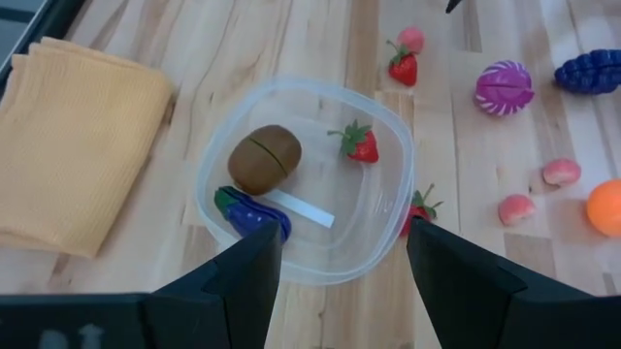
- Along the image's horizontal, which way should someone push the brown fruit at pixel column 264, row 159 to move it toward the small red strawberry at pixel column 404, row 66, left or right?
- right
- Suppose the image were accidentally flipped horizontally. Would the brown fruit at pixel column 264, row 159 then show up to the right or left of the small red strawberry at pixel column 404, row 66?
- right
